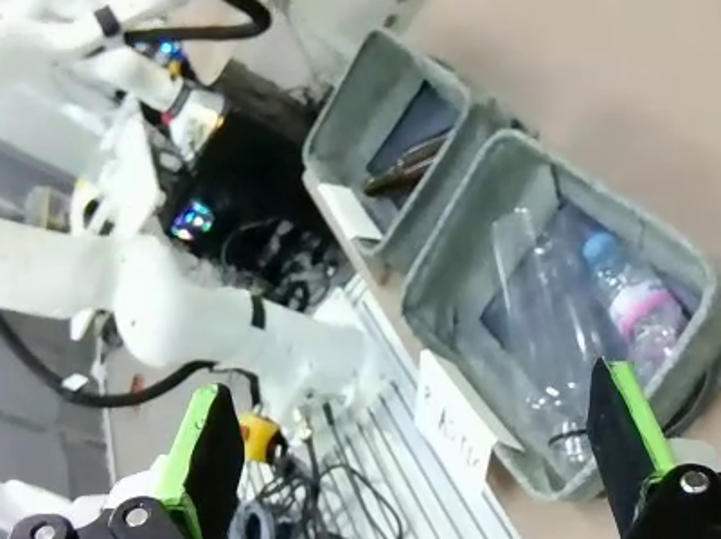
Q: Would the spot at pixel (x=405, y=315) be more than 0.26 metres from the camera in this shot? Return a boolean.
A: true
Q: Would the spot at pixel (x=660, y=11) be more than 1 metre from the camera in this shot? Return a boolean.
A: false
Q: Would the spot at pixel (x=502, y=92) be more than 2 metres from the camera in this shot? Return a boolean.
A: false
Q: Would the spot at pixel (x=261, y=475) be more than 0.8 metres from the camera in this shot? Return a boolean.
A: true
